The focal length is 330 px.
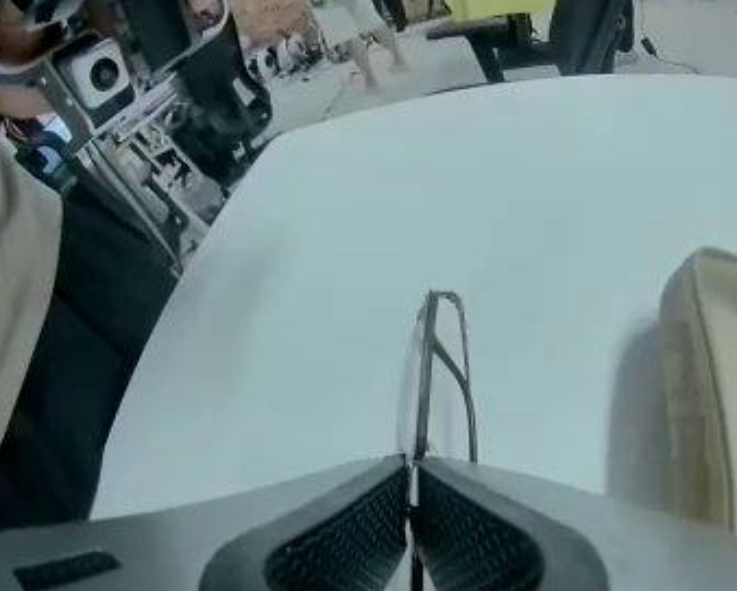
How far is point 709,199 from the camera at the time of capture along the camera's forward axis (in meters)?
0.146

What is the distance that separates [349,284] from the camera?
23.5cm

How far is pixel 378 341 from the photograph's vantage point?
200 millimetres

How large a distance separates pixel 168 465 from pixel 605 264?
1.070 feet

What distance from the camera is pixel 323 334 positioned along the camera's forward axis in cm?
22.1

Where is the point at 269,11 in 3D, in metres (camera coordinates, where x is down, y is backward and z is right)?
(-4.086, -3.930, -1.547)

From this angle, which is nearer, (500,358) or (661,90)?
(500,358)

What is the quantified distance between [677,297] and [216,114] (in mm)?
2214

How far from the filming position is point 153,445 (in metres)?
0.233

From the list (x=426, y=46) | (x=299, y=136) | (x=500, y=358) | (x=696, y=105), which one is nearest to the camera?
(x=500, y=358)

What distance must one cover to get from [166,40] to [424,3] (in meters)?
4.503

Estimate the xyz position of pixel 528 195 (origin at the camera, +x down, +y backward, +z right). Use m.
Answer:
(-0.072, -0.211, 0.112)

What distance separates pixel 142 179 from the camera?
1204 mm

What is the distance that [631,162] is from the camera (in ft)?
0.616

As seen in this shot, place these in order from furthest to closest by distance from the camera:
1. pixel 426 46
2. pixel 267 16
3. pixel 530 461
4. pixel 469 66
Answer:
1. pixel 267 16
2. pixel 426 46
3. pixel 469 66
4. pixel 530 461

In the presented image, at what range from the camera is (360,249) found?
0.820 feet

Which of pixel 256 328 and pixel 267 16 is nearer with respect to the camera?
pixel 256 328

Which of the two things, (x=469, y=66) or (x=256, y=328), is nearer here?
(x=256, y=328)

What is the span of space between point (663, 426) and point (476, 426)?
0.089 m

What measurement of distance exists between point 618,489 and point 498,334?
9.6 cm

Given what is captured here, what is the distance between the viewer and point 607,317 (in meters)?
0.145

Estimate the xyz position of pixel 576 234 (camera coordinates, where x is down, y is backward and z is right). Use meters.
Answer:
(-0.039, -0.179, 0.128)

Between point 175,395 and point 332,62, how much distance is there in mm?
4377
